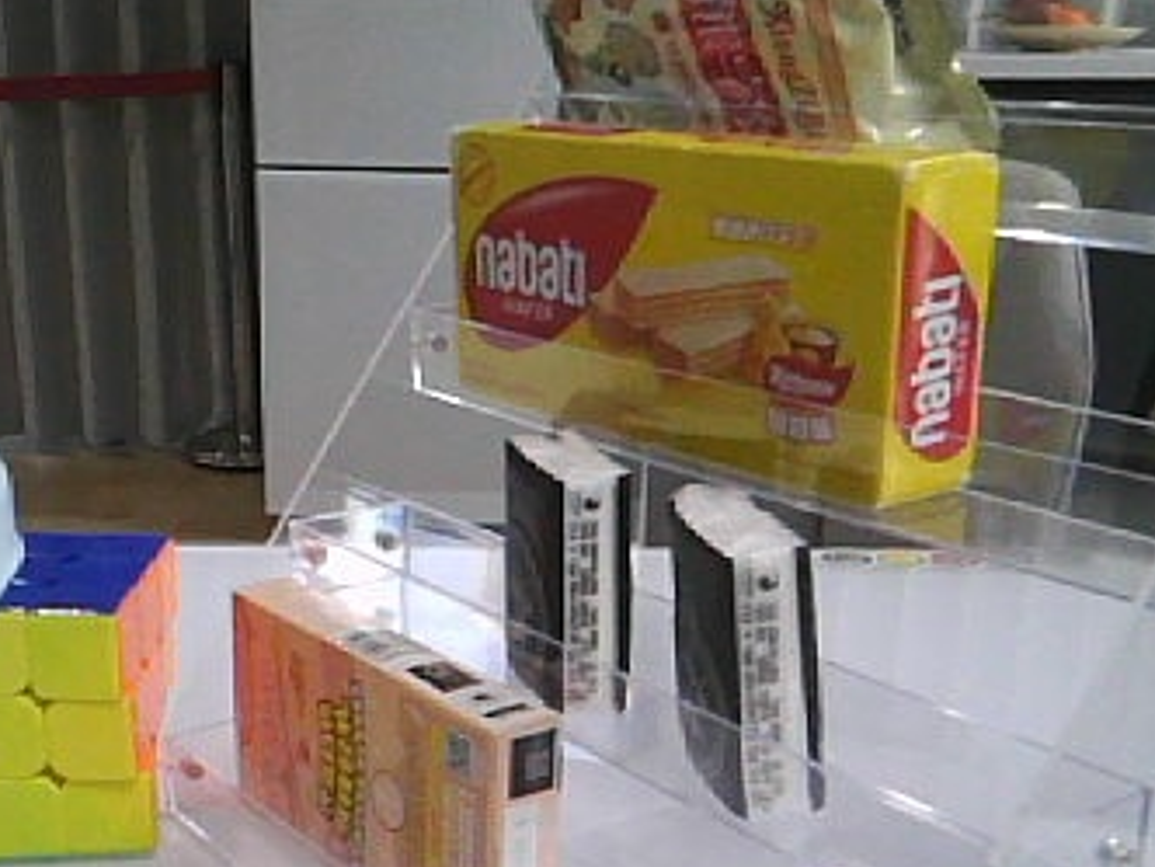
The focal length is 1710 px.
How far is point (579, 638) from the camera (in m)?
0.50
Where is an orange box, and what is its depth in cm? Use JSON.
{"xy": [732, 301], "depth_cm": 48.6}
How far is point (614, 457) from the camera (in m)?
0.55
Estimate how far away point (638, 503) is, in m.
0.54
